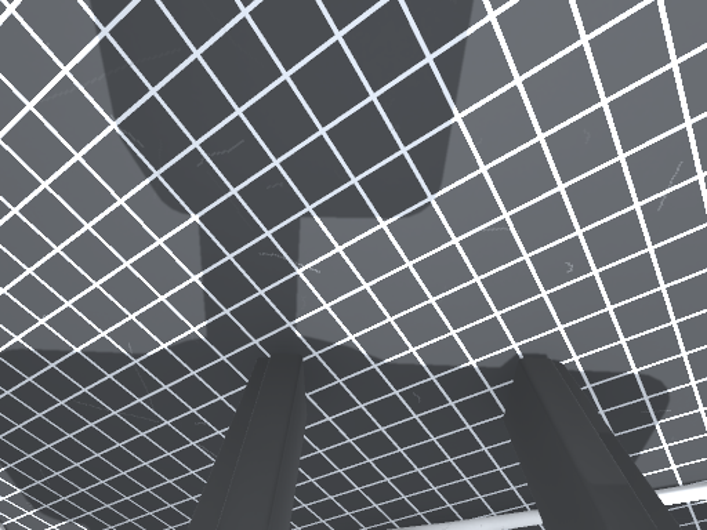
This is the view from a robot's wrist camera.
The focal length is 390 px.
Q1. Given 14 centimetres, is pixel x=177, y=458 nearer the camera than that?
1: Yes 2: No
A1. 1: Yes

Q2. What's the front-to-back distance from pixel x=365, y=282 to pixel x=50, y=490, relative to the camera?
1: 4 centimetres 2: 8 centimetres 3: 2 centimetres 4: 1 centimetre
A2. 1: 4 centimetres

Q3. Please estimate how far pixel x=50, y=490 lies from pixel x=177, y=458.
1: 2 centimetres 2: 5 centimetres 3: 9 centimetres 4: 20 centimetres
A3. 2: 5 centimetres

Q4. Guess how far pixel x=388, y=366 is from the lens.
1: 3 centimetres 2: 2 centimetres 3: 5 centimetres 4: 8 centimetres
A4. 4: 8 centimetres

Q5. Camera-to-pixel x=0, y=366 range?
1: 19 centimetres 2: 91 centimetres 3: 42 centimetres 4: 9 centimetres
A5. 4: 9 centimetres

Q6. How far away does pixel x=316, y=434 sit from the point where this was shot?
1: 6 centimetres 2: 3 centimetres 3: 2 centimetres 4: 9 centimetres
A6. 4: 9 centimetres

Q7. How far away from the viewer does pixel x=318, y=453 sit?
1: 10 centimetres 2: 14 centimetres
A7. 1: 10 centimetres

